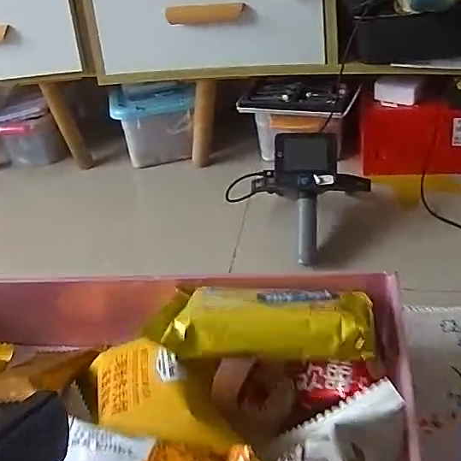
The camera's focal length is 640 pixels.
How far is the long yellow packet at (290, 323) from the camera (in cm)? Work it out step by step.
Real size ≈ 7.6 cm
Edge pixels: (169, 321), (373, 326)
Apparent size = √((373 − 169)² + (326 − 321)²) = 204 px
Distance = focal length × real size / apparent size = 640 × 7.6 / 204 = 23.8 cm
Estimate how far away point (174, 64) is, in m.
0.969
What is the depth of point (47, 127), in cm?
111.8
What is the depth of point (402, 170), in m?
1.029
